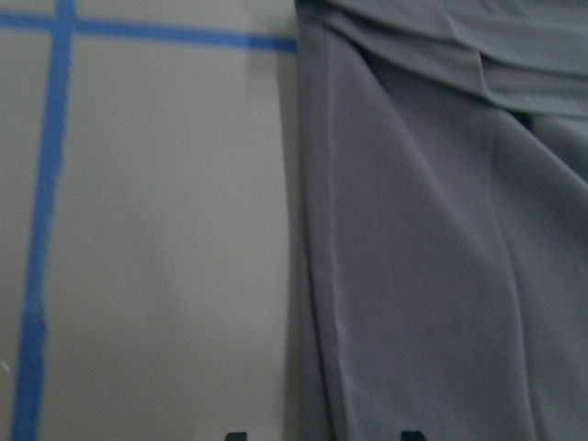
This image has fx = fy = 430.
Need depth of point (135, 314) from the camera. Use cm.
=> ~18.1 centimetres
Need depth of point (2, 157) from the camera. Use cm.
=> ~18.5 centimetres
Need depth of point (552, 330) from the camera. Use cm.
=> ~22.5 centimetres
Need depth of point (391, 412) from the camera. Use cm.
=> ~19.3 centimetres
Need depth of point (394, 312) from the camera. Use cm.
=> ~20.4 centimetres
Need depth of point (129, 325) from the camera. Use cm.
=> ~18.0 centimetres
